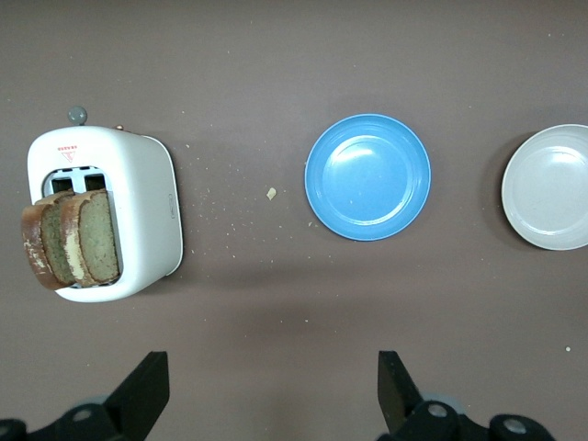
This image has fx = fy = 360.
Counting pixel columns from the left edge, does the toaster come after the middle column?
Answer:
no
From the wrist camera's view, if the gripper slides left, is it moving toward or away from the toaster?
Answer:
toward
